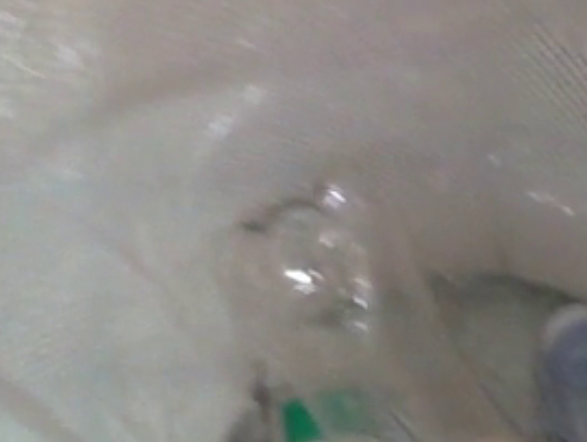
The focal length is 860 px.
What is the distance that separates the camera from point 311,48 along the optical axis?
22.0 cm

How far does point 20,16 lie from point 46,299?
82 mm

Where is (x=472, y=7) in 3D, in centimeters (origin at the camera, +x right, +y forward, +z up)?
(4.3, 20.3, 5.2)

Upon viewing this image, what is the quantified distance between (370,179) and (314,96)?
4.4cm

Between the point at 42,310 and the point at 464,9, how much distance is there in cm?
13.1

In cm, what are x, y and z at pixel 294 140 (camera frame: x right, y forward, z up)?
(0.1, 24.6, 2.3)

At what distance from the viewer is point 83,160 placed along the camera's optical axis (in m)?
0.213

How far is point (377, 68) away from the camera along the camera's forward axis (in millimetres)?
227

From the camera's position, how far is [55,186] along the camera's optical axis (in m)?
0.212

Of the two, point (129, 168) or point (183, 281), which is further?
point (183, 281)

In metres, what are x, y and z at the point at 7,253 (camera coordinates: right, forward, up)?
(-0.067, 0.209, -0.007)

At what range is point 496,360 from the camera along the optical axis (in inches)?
14.38

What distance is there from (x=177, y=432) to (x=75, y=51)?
167mm

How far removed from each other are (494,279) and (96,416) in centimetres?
18.4

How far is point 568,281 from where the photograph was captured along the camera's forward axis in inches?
13.55

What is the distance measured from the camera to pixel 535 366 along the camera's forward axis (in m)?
0.361

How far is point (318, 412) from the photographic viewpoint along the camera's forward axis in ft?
1.073

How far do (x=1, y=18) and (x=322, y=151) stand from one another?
0.107 metres

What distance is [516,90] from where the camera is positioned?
226 millimetres
